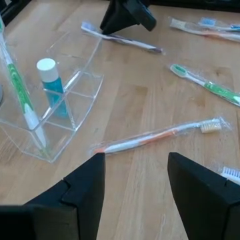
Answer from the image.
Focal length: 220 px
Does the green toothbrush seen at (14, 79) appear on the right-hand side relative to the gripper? No
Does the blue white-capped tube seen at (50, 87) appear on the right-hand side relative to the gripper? No
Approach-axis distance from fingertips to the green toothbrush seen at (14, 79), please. 15.9 cm
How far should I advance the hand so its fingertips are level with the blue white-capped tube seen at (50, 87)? 17.2 cm
